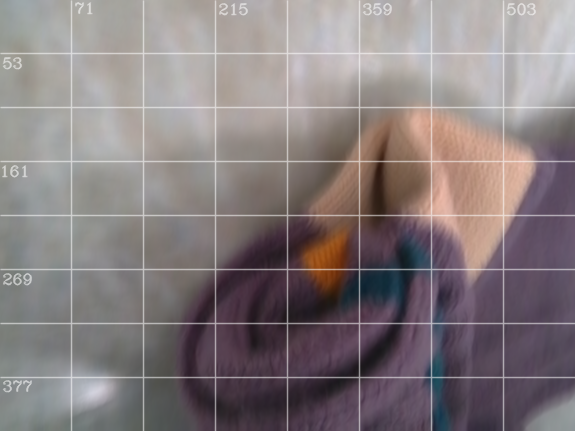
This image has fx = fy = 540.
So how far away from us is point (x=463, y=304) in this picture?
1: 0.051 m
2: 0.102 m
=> 2: 0.102 m
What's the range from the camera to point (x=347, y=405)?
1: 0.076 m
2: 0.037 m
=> 1: 0.076 m
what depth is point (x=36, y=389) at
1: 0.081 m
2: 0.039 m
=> 1: 0.081 m
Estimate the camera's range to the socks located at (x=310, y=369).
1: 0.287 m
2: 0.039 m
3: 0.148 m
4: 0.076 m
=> 4: 0.076 m
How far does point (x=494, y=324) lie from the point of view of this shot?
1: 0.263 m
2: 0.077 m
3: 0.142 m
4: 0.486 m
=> 3: 0.142 m
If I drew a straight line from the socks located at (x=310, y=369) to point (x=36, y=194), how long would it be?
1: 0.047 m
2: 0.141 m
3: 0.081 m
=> 1: 0.047 m
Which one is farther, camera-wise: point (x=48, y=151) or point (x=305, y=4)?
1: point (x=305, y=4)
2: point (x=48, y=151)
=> 1: point (x=305, y=4)
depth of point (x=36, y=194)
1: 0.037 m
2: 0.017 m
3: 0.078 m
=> 3: 0.078 m
